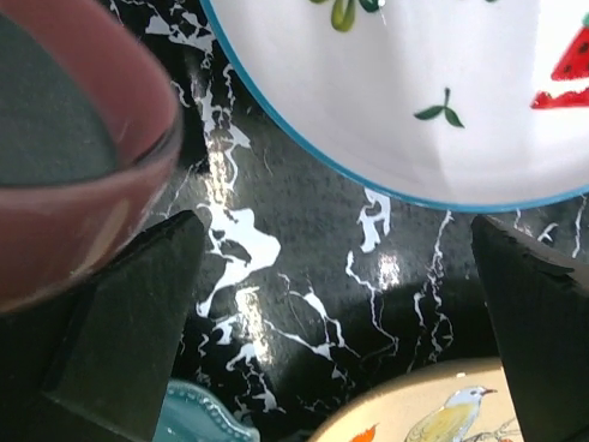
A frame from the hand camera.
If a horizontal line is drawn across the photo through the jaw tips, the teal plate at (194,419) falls below it.
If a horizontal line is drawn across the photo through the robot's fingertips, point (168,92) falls above it.
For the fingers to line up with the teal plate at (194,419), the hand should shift 6.1cm left.
